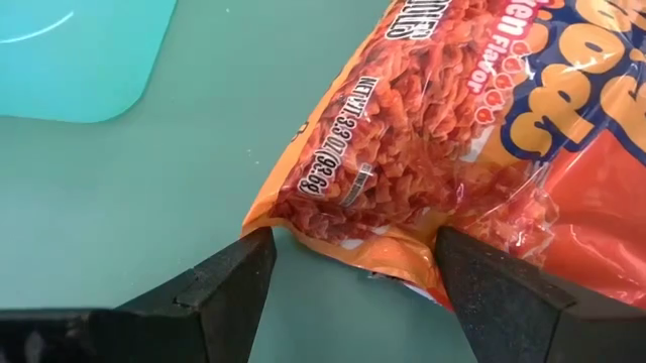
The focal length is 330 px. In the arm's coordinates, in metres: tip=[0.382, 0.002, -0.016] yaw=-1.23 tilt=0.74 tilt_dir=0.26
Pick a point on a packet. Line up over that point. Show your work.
Packet: at (471, 131)
Spot straight below the gripper: (355, 241)
Gap right in the picture ≈ 0.025 m
Gap up in the picture ≈ 0.021 m
Picture right, in the arm's axes = (cos(yaw), sin(yaw)) = (cos(-1.23), sin(-1.23)) = (0.334, -0.942)
Picture up, in the arm's axes = (-sin(yaw), cos(yaw)) = (0.942, 0.334)
Move = gap right · picture right + gap up · picture up = 0.025 · (0.334, -0.942) + 0.021 · (0.942, 0.334) = (0.028, -0.017) m
New position = tip + move = (0.382, 0.002) + (0.028, -0.017) = (0.410, -0.015) m
Distance to move = √(0.028² + (-0.017)²) = 0.033 m
Lined up already (within 0.02 m)? 0.033 ≥ 0.02, so no
